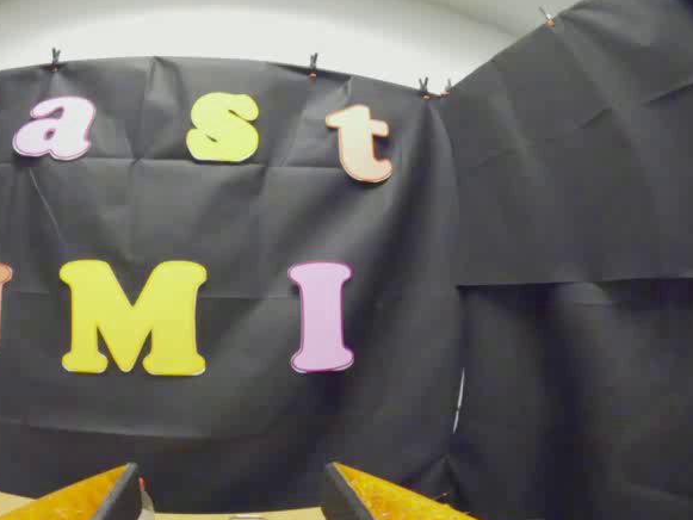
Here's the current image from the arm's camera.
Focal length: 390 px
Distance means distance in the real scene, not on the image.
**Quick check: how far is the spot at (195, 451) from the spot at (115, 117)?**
Roughly 102.1 cm

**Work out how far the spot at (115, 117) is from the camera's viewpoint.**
Roughly 82.3 cm

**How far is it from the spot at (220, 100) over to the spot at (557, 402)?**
Roughly 120.9 cm

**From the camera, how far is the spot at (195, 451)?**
Roughly 75.8 cm

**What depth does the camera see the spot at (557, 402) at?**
Roughly 71.7 cm

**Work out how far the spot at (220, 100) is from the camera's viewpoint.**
Roughly 94.3 cm

